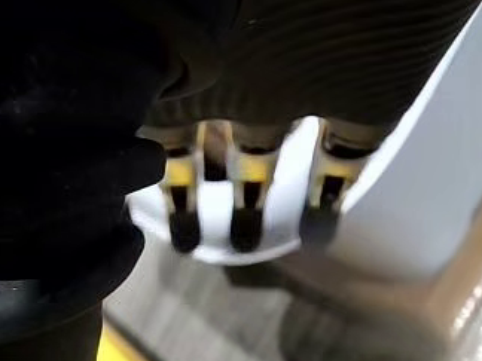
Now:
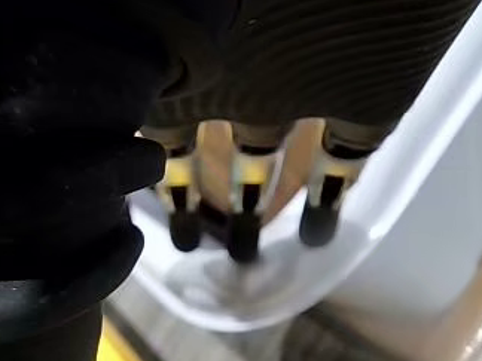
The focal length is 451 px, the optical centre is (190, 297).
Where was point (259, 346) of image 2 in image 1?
[256, 333]
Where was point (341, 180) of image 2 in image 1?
on the gripper
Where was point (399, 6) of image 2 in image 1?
on the gripper
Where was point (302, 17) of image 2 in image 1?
on the gripper
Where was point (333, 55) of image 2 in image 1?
on the gripper
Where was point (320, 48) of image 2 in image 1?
on the gripper
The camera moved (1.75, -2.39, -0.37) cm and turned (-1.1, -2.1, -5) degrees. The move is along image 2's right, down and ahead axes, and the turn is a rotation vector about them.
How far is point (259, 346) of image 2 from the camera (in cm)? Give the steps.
In image 1: (256, 333)
Lens distortion: small
Corrected for the turn = (256, 333) rotated by (1.1, 2.1, 5) degrees = (270, 331)
Shift in y = 331 - 346 = -15 px
Pixels from centre = 331 - 297 = 34 px
Depth = (focal length * move down - pixels from centre * move ahead) / shift = (451 * (-2.39) - 34 * (-0.37)) / (-15) = (-1077.89 - (-12.58)) / (-15) = -1065.31 / (-15) = 71.0 cm
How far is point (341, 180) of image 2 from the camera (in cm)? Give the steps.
In image 1: it moves with the camera, so can't triangulate
Depth ≈ 13.7 cm
